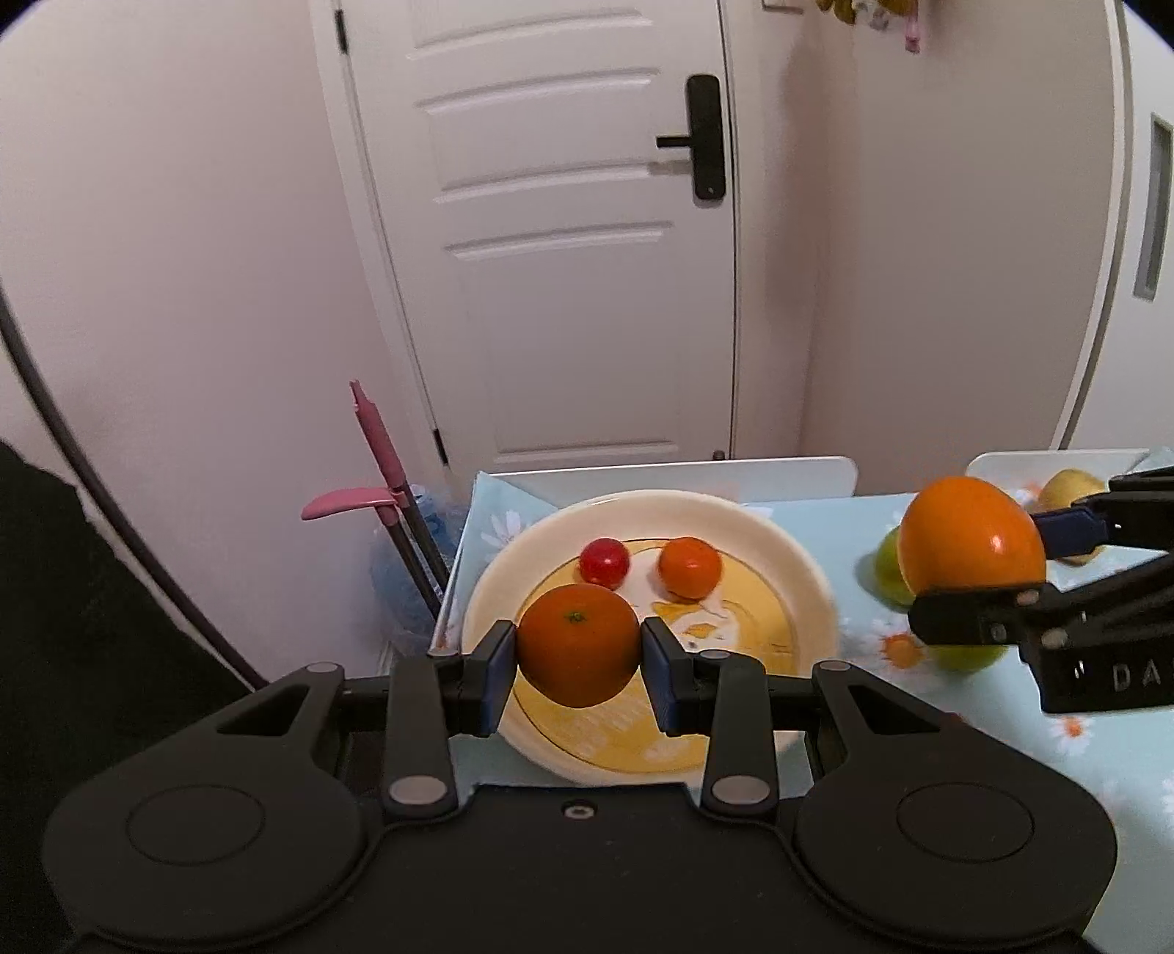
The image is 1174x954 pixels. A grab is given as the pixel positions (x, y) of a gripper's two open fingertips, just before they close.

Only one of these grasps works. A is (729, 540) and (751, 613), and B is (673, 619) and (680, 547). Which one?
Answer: B

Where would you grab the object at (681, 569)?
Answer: [[642, 569], [739, 586]]

